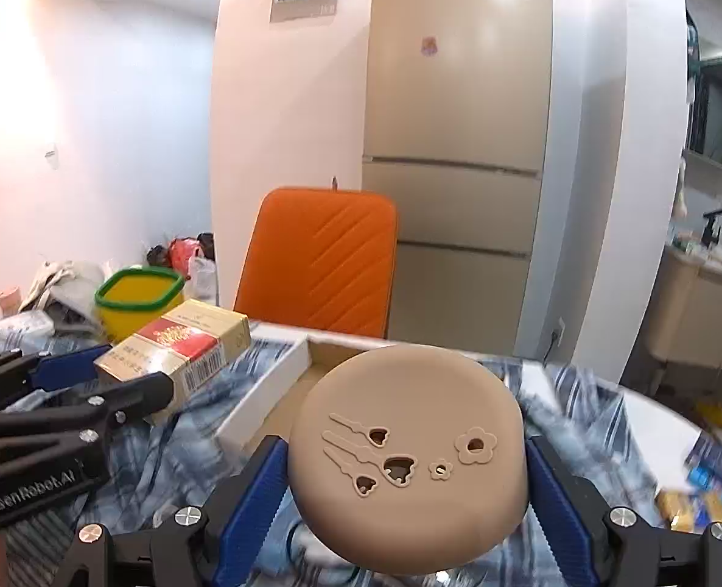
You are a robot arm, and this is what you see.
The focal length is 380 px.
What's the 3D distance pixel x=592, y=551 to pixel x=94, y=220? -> 3.178m
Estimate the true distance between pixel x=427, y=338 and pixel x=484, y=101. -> 0.748m
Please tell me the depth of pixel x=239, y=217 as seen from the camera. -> 1.770m
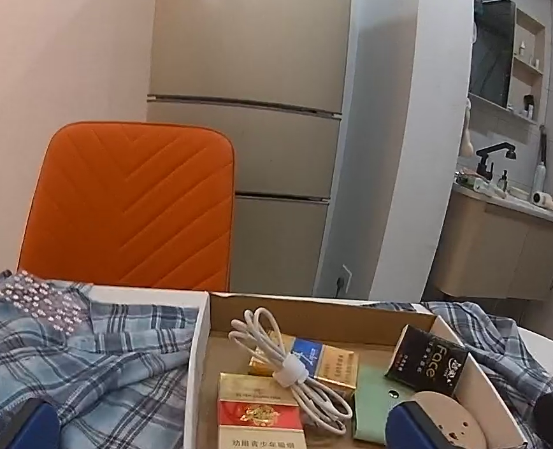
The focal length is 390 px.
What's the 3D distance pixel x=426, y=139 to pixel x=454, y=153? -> 0.129m
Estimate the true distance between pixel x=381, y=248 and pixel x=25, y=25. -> 1.561m
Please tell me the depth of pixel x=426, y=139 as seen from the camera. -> 1.196m
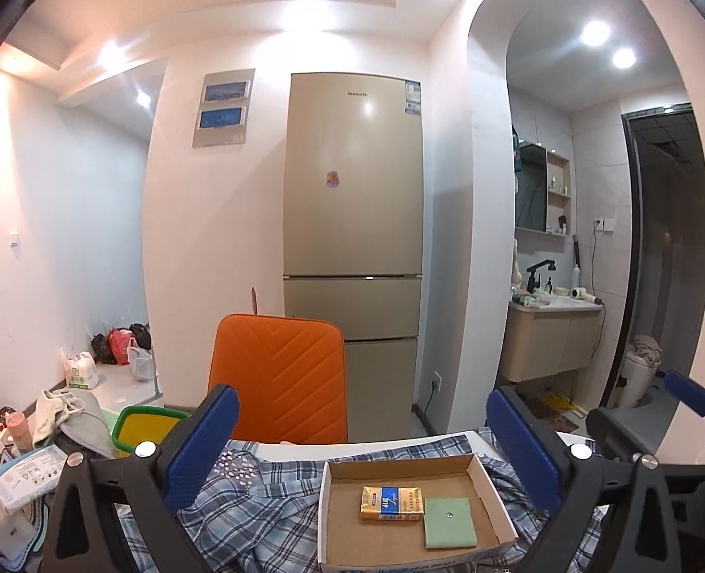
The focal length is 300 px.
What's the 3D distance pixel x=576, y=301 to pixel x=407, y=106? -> 1.472m
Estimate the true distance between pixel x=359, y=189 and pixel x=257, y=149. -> 0.761m
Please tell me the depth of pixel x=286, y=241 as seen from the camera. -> 1.010m
